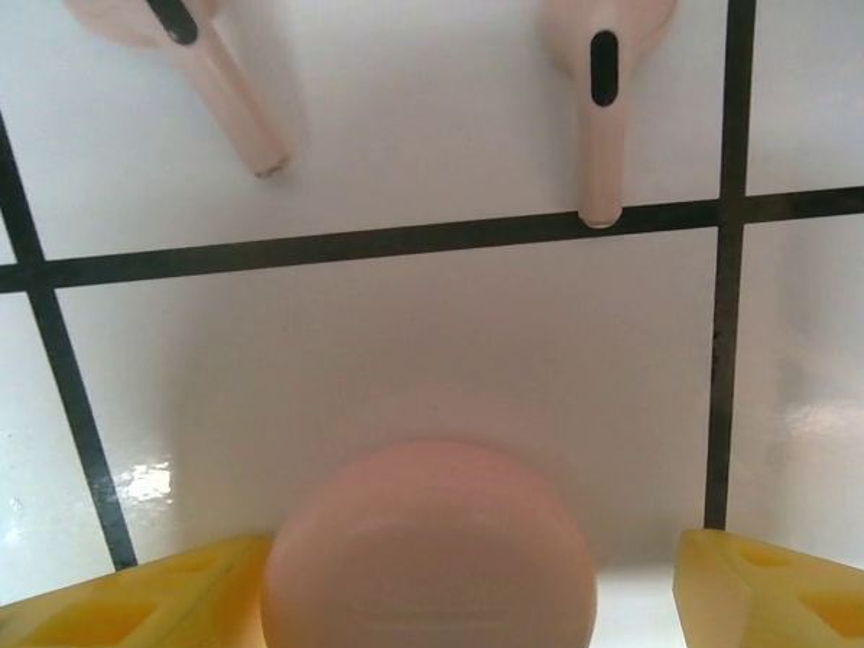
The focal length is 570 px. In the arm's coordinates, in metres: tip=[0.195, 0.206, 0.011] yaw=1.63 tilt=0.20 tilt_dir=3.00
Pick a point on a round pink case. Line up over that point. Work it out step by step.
Round pink case: pixel (429, 570)
Spot straight below the gripper: (474, 562)
Error right in the image: about -0.007 m
Error up in the image: about 0.008 m
Image right, in the arm's axes = (cos(yaw), sin(yaw)) = (cos(1.63), sin(1.63)) = (-0.059, 0.998)
Image up, in the arm's axes = (-sin(yaw), cos(yaw)) = (-0.998, -0.059)
Move = error right * image right + error up * image up = -0.007 * (-0.059, 0.998) + 0.008 * (-0.998, -0.059) = (-0.008, -0.007) m
Target = tip + move = (0.195, 0.206) + (-0.008, -0.007) = (0.187, 0.199) m
Distance to move = sqrt((-0.008)^2 + (-0.007)^2) = 0.011 m
Lined up already (within 0.02 m)? 0.011 < 0.02, so yes
